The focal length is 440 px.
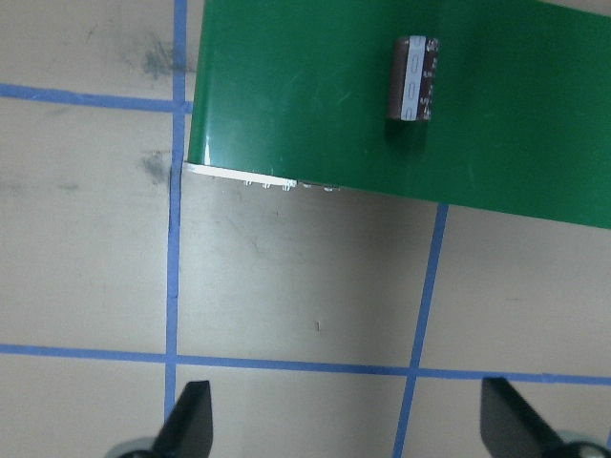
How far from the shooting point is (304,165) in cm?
31.7

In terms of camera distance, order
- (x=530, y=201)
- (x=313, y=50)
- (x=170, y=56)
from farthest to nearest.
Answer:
(x=170, y=56) → (x=530, y=201) → (x=313, y=50)

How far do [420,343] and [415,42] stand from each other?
28.6cm

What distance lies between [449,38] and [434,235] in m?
0.18

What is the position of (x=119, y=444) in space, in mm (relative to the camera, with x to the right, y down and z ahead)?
(-194, 220, 449)

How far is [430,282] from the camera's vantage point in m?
0.43

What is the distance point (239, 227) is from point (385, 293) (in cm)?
15.3

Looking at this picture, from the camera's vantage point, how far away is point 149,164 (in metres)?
0.38

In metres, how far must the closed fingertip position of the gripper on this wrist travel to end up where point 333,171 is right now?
0.19

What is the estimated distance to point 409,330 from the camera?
43.7 cm

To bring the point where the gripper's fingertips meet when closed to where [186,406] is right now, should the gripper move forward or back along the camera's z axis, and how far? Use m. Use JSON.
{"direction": "back", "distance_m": 0.034}

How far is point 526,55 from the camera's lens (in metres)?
0.32

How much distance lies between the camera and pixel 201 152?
311 millimetres

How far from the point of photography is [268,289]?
16.43 inches

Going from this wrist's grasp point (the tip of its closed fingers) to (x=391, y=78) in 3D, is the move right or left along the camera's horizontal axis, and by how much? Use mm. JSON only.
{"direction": "right", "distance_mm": 45}

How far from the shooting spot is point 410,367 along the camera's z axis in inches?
17.64

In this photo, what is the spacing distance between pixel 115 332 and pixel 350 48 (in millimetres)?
328

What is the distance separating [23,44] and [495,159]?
38.0 cm

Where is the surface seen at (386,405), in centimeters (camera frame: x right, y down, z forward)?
(7.9, 18.4, 45.8)

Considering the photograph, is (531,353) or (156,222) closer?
(156,222)

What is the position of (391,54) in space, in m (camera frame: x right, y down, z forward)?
(0.057, -0.120, 0.306)

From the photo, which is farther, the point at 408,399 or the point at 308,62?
the point at 408,399

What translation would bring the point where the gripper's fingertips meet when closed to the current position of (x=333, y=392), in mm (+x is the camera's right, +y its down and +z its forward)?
(13, 109, 289)

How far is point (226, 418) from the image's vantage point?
44.9cm

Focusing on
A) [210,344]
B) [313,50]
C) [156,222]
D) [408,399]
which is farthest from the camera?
[408,399]

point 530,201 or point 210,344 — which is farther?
point 210,344

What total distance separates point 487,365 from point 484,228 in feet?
0.48
